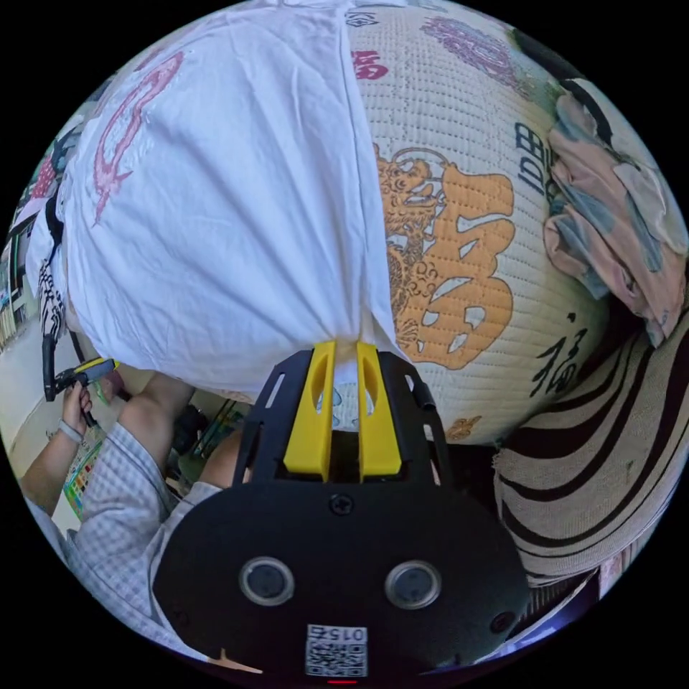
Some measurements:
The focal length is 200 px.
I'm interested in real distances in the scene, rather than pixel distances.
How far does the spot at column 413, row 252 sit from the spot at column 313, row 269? 2.5 in
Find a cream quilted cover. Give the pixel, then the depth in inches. column 459, row 237, 4.0 in
